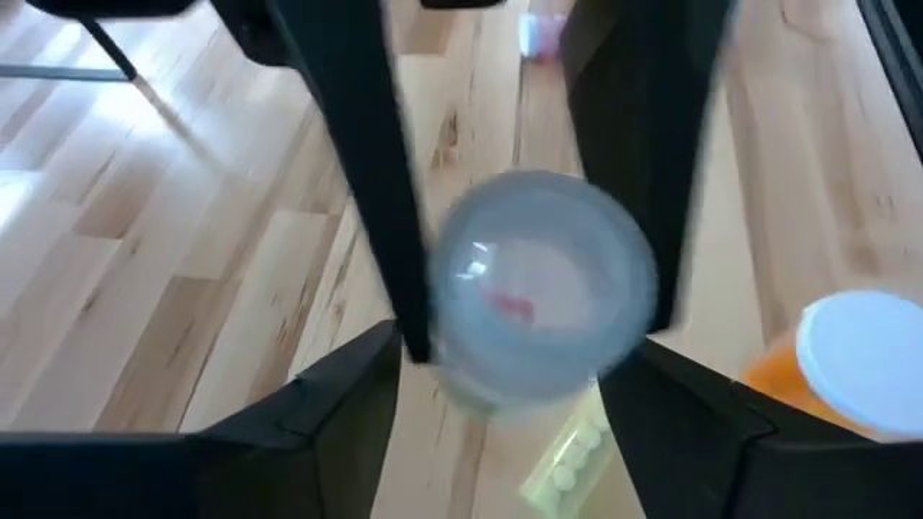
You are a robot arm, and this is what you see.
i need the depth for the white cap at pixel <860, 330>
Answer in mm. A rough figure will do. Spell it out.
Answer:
One hundred forty-seven millimetres
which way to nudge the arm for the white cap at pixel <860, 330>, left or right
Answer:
Right
